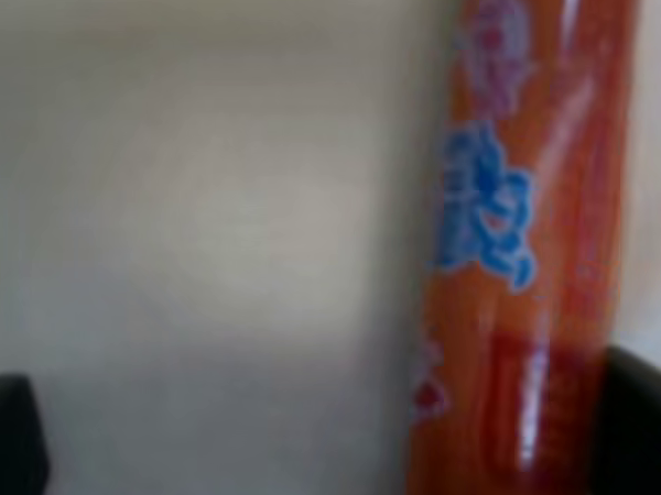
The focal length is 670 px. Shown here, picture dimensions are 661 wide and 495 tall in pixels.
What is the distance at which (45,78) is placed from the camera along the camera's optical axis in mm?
129

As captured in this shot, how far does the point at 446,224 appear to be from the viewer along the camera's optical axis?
10.5 centimetres

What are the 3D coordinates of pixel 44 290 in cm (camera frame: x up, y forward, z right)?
(-0.8, 12.7, -5.3)

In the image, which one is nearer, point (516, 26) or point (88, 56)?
point (516, 26)

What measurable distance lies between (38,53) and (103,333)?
5.4cm

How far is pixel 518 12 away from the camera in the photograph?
0.333ft

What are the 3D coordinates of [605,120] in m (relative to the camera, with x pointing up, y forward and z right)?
(0.019, 0.101, 0.041)

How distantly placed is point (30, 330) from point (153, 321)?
2.3 centimetres

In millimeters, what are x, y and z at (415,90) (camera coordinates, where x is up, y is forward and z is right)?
(29, 127, 16)

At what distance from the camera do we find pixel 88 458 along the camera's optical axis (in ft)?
0.411

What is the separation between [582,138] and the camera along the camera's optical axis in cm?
10.0

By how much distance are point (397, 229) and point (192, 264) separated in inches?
1.53

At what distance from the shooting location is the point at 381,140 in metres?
0.127

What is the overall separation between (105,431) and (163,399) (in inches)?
0.47

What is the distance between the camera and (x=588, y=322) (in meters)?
0.101

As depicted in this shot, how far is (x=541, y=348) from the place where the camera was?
98 millimetres

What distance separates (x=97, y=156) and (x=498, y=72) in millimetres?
74

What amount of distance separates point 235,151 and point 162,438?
55 millimetres

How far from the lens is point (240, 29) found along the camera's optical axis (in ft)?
0.423

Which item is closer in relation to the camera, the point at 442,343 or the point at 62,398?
the point at 442,343

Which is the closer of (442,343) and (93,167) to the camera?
(442,343)
